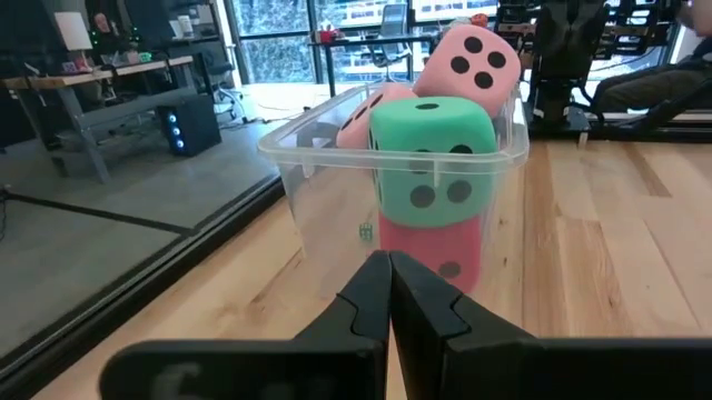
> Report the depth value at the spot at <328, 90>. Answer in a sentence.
The distance between the camera and the spot at <328, 90> comes out to 5.1 m.
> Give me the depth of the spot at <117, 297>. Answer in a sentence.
The camera sees the spot at <117, 297> at a depth of 0.3 m.
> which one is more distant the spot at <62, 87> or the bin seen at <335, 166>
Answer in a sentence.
Comparing how far the spot at <62, 87> and the bin seen at <335, 166> are from the camera, the farther is the spot at <62, 87>.
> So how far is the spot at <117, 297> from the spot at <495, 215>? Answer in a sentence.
A string stretched from the spot at <117, 297> to the spot at <495, 215> would measure 0.4 m.
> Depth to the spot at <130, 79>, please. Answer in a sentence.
Relative to the camera, the spot at <130, 79> sits at a depth of 3.3 m.
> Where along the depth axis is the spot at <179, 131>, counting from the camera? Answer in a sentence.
In this image, the depth of the spot at <179, 131> is roughly 3.4 m.
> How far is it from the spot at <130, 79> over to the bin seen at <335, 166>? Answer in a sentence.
The estimated distance from the bin seen at <335, 166> to the spot at <130, 79> is 3.9 m.
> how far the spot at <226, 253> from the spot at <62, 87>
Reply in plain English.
Straight-line distance, the spot at <226, 253> to the spot at <62, 87>: 3.2 m.
